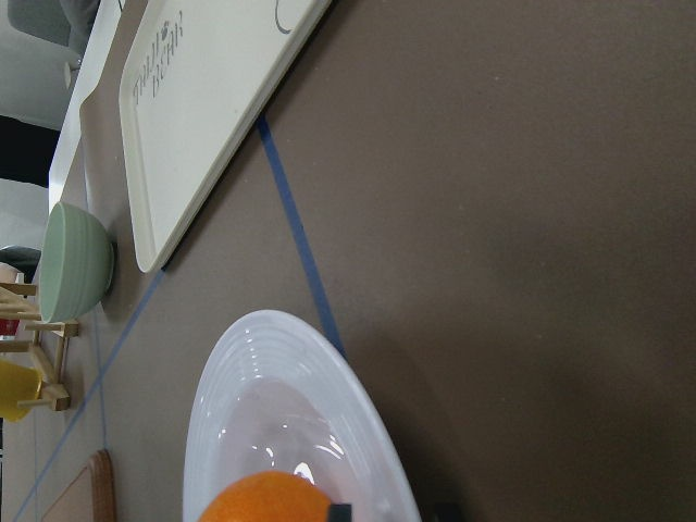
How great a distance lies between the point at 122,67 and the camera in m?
0.612

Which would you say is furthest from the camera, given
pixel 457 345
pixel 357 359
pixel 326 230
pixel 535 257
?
pixel 326 230

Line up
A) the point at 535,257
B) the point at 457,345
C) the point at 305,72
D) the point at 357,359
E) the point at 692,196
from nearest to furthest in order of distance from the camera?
the point at 692,196 < the point at 535,257 < the point at 457,345 < the point at 357,359 < the point at 305,72

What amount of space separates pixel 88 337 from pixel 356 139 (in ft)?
1.706

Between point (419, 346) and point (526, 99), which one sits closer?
point (526, 99)

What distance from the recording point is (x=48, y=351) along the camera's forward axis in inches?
32.25

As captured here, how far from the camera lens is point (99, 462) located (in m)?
0.510

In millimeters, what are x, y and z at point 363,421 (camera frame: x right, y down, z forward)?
(5, 57, 177)

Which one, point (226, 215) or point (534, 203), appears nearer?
point (534, 203)

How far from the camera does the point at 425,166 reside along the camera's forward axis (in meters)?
0.213

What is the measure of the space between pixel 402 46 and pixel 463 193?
82 millimetres

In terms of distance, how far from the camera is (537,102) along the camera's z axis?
0.175 m

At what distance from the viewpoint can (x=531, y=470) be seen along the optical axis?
16.5cm

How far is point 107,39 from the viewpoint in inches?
46.33

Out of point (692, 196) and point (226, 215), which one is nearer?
point (692, 196)

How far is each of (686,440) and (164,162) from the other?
0.436 meters

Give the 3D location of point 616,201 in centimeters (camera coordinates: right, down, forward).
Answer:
(8.1, -1.7, 15.2)

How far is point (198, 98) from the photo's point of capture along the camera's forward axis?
0.408 metres

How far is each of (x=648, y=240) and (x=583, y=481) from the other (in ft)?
0.244

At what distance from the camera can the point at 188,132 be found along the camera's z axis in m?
0.419

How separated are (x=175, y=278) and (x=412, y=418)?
0.909 feet

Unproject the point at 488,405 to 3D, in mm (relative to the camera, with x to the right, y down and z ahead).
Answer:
(50, 52, 179)

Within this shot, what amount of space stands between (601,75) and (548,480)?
0.426 feet
